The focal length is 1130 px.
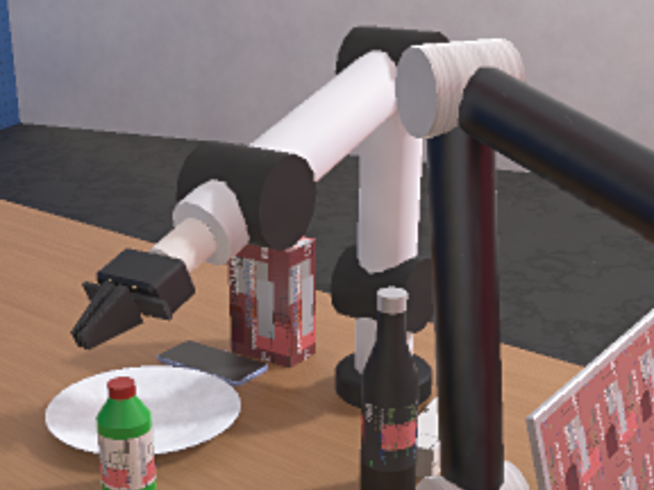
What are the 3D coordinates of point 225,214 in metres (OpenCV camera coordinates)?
(-0.094, -0.028, 1.048)

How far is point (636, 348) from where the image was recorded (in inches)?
45.25

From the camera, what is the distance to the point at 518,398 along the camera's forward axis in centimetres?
143.2

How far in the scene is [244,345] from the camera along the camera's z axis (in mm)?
1550

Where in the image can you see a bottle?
[389, 407]

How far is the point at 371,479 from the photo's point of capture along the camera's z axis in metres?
1.188

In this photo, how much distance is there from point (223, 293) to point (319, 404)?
0.417 m

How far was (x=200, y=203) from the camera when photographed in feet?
3.432

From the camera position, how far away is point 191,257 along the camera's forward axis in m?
1.033

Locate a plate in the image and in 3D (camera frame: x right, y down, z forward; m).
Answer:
[171,398], at (-0.199, 0.196, 1.419)

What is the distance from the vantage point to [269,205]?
1.058 metres

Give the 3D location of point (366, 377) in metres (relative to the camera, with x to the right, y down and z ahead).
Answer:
(0.041, 0.138, 1.160)

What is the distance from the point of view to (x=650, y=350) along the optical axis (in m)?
1.177
